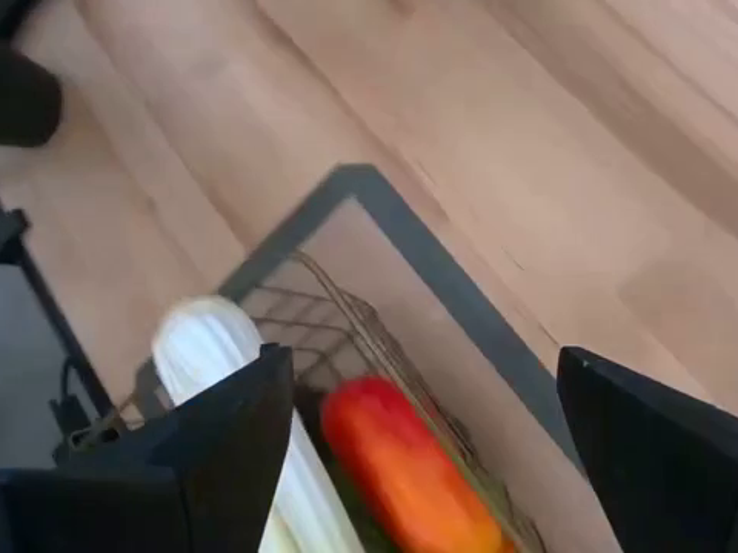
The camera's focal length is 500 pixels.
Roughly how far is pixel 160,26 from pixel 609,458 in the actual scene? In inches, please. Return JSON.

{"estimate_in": 19.9}

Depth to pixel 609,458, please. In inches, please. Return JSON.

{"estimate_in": 3.4}

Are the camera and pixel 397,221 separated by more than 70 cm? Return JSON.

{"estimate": false}

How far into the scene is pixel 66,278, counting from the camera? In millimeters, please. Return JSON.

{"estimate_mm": 485}

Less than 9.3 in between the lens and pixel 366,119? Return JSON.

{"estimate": false}

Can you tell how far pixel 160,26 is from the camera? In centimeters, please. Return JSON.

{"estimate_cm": 45.5}

